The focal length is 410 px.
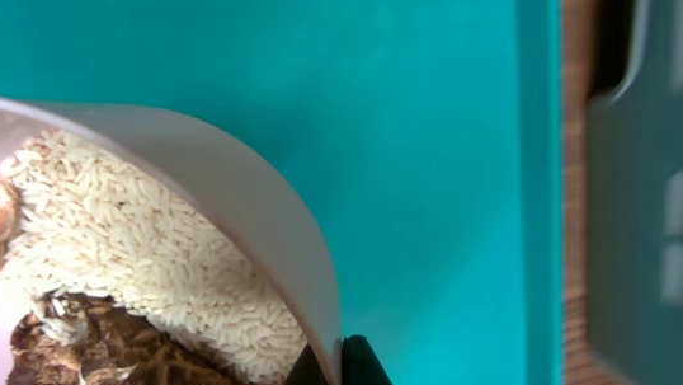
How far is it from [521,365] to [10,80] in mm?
327

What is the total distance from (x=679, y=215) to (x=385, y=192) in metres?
0.134

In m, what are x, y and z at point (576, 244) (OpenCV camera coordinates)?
(0.139, 0.031, 0.241)

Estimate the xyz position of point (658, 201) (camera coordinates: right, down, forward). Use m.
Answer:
(0.146, 0.004, 0.188)

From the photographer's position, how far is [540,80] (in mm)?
216

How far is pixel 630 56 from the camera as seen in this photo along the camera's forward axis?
0.649 ft

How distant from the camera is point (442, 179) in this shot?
0.753 feet

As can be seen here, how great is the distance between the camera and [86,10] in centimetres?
20.5

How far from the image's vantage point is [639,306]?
0.677 feet

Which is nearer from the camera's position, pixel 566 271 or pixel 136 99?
pixel 136 99

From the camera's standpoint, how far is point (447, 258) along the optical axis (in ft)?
0.778

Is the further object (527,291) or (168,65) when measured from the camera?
(527,291)

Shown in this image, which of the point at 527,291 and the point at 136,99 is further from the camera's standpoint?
the point at 527,291

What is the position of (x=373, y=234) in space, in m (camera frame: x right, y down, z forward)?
(0.018, 0.024, 0.232)

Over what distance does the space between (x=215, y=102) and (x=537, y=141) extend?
0.566 feet

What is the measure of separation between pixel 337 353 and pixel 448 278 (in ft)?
0.563

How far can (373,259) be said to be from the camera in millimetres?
235

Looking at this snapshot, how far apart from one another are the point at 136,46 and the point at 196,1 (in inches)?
1.48

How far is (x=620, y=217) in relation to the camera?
21.3 cm

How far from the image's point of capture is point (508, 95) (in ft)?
0.736

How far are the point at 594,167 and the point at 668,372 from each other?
10.7cm
